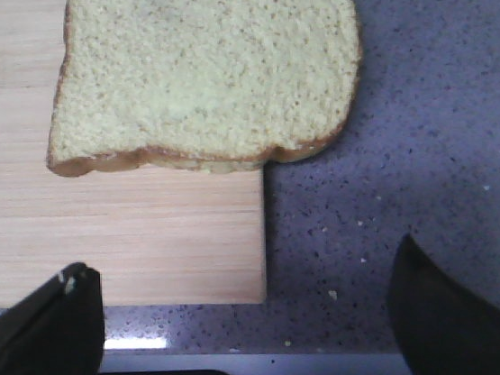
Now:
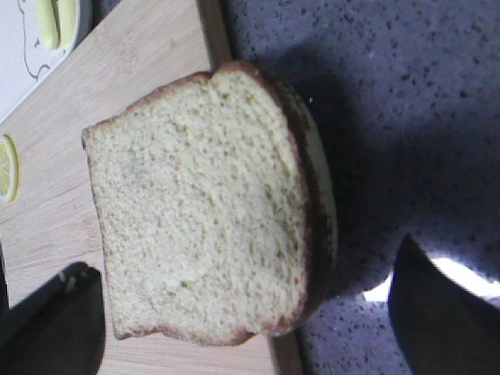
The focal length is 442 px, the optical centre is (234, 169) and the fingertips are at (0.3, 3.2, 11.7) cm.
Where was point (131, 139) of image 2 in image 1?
out of view
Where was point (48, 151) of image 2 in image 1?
out of view
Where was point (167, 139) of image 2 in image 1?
out of view
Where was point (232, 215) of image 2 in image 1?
[284, 58]
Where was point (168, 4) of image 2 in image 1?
out of view
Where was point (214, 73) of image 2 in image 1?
out of view
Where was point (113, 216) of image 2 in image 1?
[95, 40]
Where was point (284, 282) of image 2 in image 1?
[325, 112]
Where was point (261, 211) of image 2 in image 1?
[316, 60]
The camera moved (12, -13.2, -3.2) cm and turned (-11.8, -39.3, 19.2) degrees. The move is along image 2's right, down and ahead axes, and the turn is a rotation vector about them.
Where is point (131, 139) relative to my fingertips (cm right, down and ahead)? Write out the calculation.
Match in image 1: out of view, so can't triangulate
Depth: about 21.8 cm
Right of the camera = (x - centre x) * depth / focal length = (131 - 234) * 21.8 / 442 = -5.1 cm
Down from the camera = (y - centre y) * depth / focal length = (139 - 169) * 21.8 / 442 = -1.5 cm
Offset = (right, down, depth) - fingertips = (-5.1, -1.5, 21.8) - (0.3, 3.2, 11.7) = (-5.4, -4.7, 10.1) cm
Between the fingers? no
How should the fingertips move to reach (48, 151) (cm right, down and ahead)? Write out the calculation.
Match in image 1: out of view, so can't triangulate
Depth: about 33.2 cm
Right of the camera: about -13.8 cm
Down from the camera: about -1.3 cm
Offset = (right, down, depth) - fingertips = (-13.8, -1.3, 33.2) - (0.3, 3.2, 11.7) = (-14.1, -4.5, 21.5) cm
Between the fingers? no
